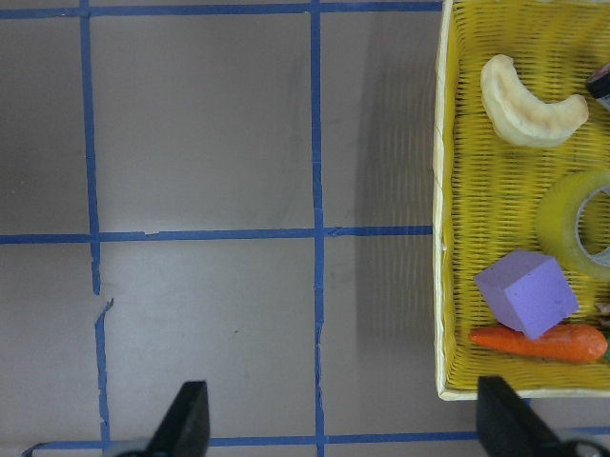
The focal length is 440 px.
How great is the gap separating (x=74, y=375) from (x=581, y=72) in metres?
0.648

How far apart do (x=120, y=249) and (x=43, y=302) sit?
0.346 feet

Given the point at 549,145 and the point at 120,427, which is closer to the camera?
the point at 549,145

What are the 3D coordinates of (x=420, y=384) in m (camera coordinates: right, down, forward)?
(0.129, 0.177, 0.502)

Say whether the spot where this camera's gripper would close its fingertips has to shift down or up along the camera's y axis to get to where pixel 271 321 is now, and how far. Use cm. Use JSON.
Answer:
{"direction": "down", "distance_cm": 4.6}

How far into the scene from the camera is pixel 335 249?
0.489m

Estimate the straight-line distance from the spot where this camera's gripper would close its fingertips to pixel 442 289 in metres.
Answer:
0.283

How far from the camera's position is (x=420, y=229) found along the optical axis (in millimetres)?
489

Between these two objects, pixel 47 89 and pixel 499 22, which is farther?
pixel 47 89

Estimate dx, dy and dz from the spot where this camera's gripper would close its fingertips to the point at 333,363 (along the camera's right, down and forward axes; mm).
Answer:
(18, 94, 339)

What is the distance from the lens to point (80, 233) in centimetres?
48.5

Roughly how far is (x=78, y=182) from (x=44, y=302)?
0.458ft

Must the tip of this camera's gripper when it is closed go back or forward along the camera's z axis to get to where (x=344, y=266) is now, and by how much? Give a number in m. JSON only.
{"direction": "forward", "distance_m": 0.331}

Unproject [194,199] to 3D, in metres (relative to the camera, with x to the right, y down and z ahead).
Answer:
(-0.122, -0.032, 0.483)

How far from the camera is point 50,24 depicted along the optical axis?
1.531 ft

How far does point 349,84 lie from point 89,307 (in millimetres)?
376

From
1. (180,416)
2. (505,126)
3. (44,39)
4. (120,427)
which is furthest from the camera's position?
(120,427)

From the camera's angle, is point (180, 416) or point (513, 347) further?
point (513, 347)

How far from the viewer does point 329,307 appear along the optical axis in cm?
49.4

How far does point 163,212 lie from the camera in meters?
0.484

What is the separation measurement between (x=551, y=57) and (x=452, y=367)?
0.342m

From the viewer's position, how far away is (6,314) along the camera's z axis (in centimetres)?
49.1

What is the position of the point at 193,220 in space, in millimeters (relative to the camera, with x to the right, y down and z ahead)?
(-123, -9, 485)

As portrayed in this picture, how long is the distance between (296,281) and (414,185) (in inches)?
6.56

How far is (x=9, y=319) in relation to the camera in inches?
19.35

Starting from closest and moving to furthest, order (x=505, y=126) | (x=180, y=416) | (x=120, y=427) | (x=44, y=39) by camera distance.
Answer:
(x=180, y=416), (x=505, y=126), (x=44, y=39), (x=120, y=427)

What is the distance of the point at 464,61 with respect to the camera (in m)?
0.469
